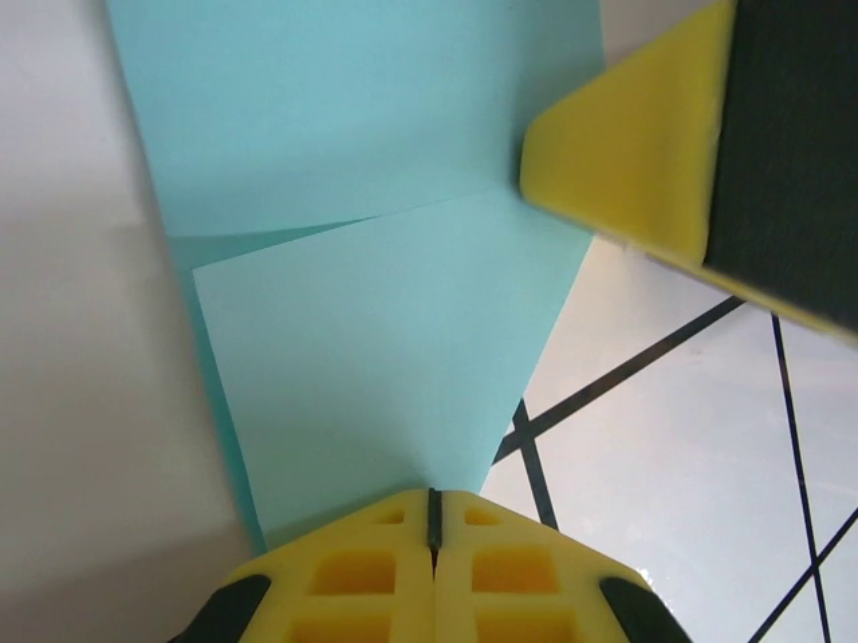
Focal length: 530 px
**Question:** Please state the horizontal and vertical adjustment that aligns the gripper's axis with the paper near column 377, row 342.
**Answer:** 1.0 cm left / 3.0 cm up

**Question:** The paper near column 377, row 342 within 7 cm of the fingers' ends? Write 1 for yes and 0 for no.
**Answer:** 1

